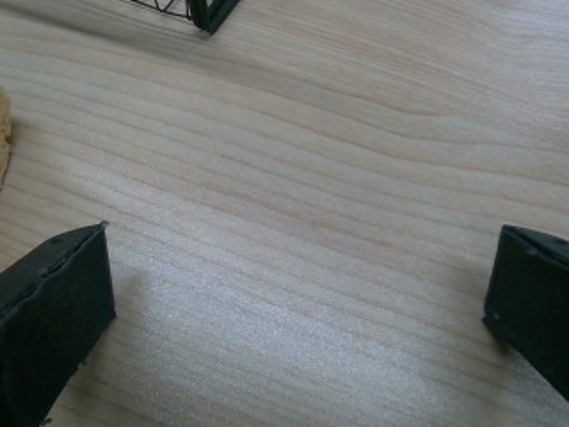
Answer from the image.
**Along the viewing direction, how far away is the point at [367, 306]? (Unit: metres) Tell me briefly.**
I'd say 0.097 metres.

**Tell me the distance between the camera and the point at [406, 269]. (Unit: metres) Tell me briefly.**
0.102 metres from the camera.

**So which is further, the point at [274, 362] or the point at [463, 161]? Tell me briefly.**
The farther one is the point at [463, 161].

**please estimate depth for the point at [36, 321]
(Unit: metres) Tell me briefly.**
Roughly 0.059 metres.

**What is the distance between the camera and the point at [376, 214]? (Unit: metres) Tell me briefly.**
Somewhere near 0.109 metres.

**What's the distance from my viewpoint to the point at [77, 27]? (Unit: metres) Tell me briefly.**
About 0.139 metres from the camera.

**How far apart are the point at [274, 362] and the point at [406, 269] in real space, point to point? (Unit: metres) Tell me briefly.**
Roughly 0.041 metres in a straight line.

